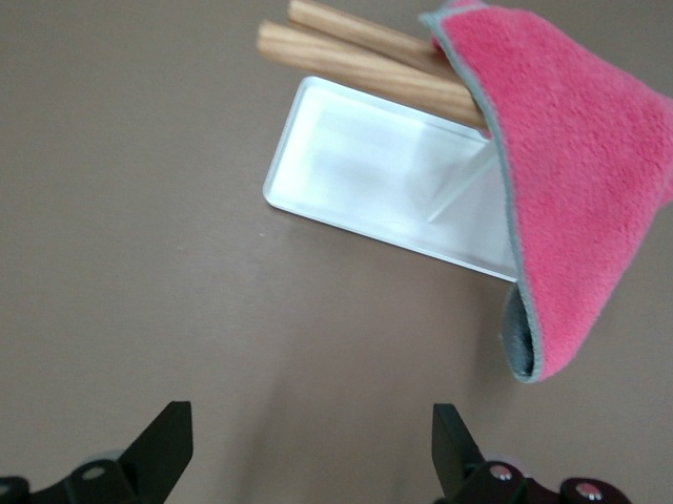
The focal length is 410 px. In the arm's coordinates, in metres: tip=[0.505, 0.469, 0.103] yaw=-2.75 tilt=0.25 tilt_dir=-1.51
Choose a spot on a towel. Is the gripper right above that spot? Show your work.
Towel: at (573, 210)
Going straight down, the gripper lands at: (311, 374)
Error right in the picture ≈ 0.111 m
Error up in the picture ≈ 0.081 m
Picture right, in the arm's axes = (cos(yaw), sin(yaw)) = (cos(-2.75), sin(-2.75)) = (-0.924, -0.382)
Picture up, in the arm's axes = (-sin(yaw), cos(yaw)) = (0.382, -0.924)
Move = error right × picture right + error up × picture up = 0.111 × (-0.924, -0.382) + 0.081 × (0.382, -0.924) = (-0.072, -0.117) m
Target = tip + move = (0.505, 0.469) + (-0.072, -0.117) = (0.433, 0.352) m
Distance to move = √((-0.072)² + (-0.117)²) = 0.137 m
Lined up (within 0.02 m)? 0.137 ≥ 0.02, so no
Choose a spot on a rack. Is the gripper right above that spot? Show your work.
Rack: at (346, 167)
Going straight down, the gripper lands at: (311, 374)
Error right in the picture ≈ 0.027 m
Error up in the picture ≈ 0.146 m
Picture right, in the arm's axes = (cos(yaw), sin(yaw)) = (cos(-2.75), sin(-2.75)) = (-0.924, -0.382)
Picture up, in the arm's axes = (-sin(yaw), cos(yaw)) = (0.382, -0.924)
Move = error right × picture right + error up × picture up = 0.027 × (-0.924, -0.382) + 0.146 × (0.382, -0.924) = (0.031, -0.145) m
Target = tip + move = (0.505, 0.469) + (0.031, -0.145) = (0.536, 0.324) m
Distance to move = √(0.031² + (-0.145)²) = 0.148 m
Lined up (within 0.02 m)? 0.148 ≥ 0.02, so no
